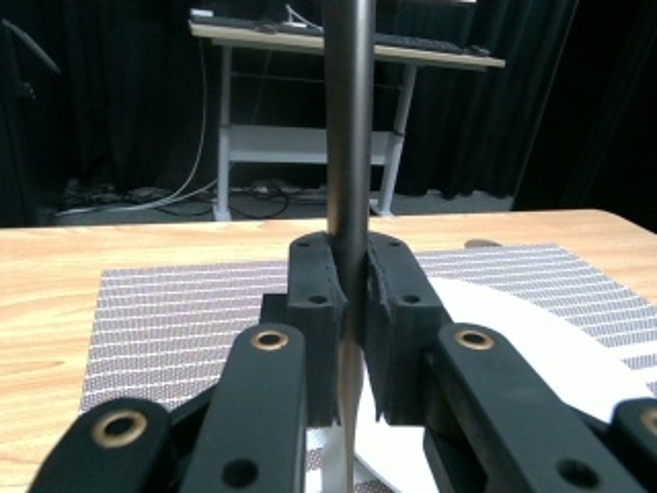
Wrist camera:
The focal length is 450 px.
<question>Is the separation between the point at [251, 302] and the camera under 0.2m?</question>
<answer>no</answer>
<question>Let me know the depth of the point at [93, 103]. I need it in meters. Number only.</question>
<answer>1.69</answer>
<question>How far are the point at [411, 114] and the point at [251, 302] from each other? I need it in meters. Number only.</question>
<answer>2.01</answer>
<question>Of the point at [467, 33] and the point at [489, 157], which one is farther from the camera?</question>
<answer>point at [489, 157]</answer>
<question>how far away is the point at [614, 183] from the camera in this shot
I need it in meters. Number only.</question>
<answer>1.36</answer>
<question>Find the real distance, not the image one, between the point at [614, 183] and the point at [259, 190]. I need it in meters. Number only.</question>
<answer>1.38</answer>
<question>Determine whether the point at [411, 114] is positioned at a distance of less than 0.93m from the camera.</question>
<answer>no</answer>
